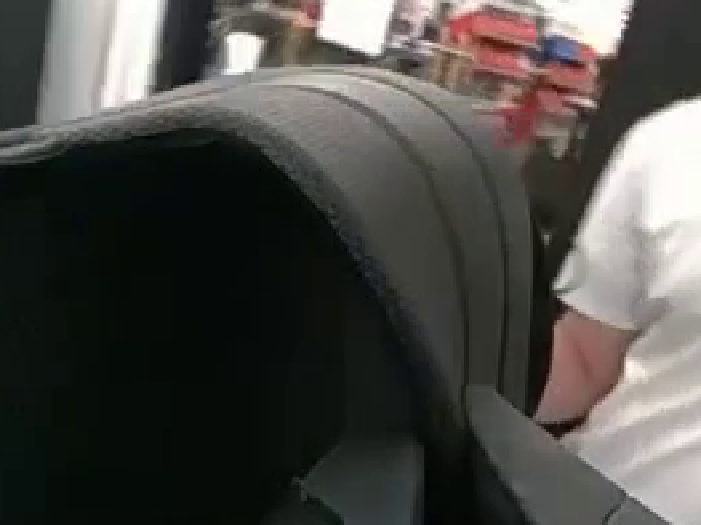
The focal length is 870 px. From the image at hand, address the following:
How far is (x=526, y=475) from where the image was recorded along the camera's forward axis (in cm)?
7.8

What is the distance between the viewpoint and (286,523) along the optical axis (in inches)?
2.71

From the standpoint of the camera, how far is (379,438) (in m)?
0.088

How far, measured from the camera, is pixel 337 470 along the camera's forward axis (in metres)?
0.079

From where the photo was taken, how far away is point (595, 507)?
7.2cm

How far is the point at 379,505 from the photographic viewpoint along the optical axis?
0.236 ft

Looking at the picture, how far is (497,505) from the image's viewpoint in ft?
0.251
